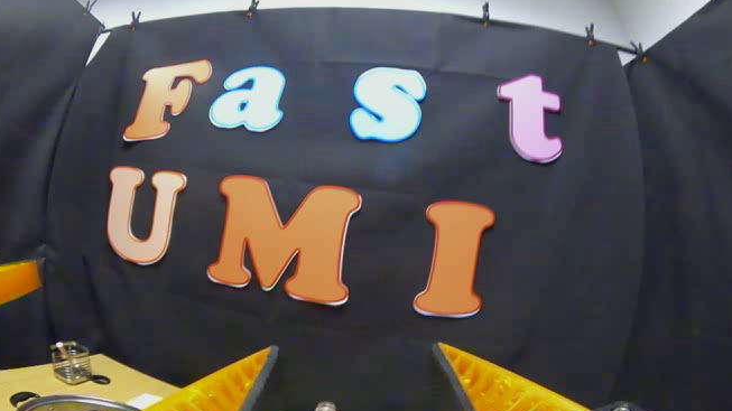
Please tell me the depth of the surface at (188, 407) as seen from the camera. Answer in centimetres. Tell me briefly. The camera is separated from the surface at (188, 407) by 7.5cm.
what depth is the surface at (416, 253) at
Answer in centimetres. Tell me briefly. Along the camera's viewing axis, the surface at (416, 253) is 67.0cm out.
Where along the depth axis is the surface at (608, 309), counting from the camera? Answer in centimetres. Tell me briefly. The range from the camera to the surface at (608, 309) is 63.1cm.
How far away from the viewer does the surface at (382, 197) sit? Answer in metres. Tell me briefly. Looking through the camera, the surface at (382, 197) is about 0.689m away.
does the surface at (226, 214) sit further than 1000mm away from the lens No.
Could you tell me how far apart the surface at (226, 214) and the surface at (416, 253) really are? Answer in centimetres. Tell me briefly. Measured in 3D, the distance from the surface at (226, 214) to the surface at (416, 253) is 39.6cm.
